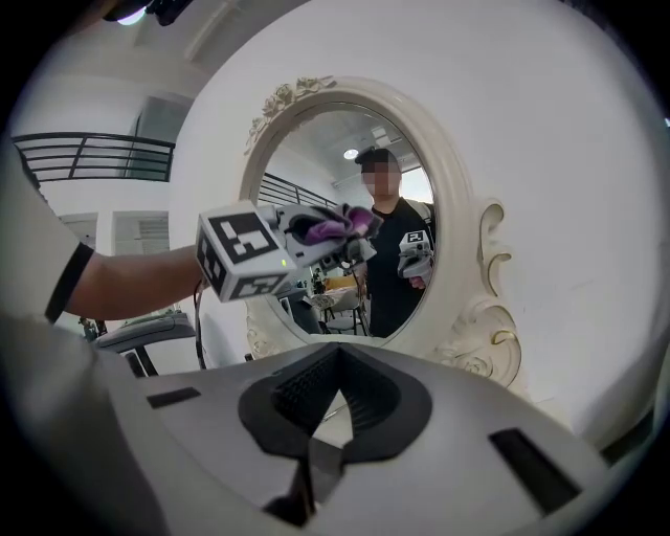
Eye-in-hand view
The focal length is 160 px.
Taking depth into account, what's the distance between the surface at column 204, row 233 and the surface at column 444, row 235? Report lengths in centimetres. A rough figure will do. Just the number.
26

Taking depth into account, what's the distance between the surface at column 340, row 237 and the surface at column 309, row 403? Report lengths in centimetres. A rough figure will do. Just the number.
21

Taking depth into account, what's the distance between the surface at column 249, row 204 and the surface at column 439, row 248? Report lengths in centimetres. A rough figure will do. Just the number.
23

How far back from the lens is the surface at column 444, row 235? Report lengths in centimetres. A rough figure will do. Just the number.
17

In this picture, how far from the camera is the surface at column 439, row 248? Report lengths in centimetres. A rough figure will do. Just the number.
18

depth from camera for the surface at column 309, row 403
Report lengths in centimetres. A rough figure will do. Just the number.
7

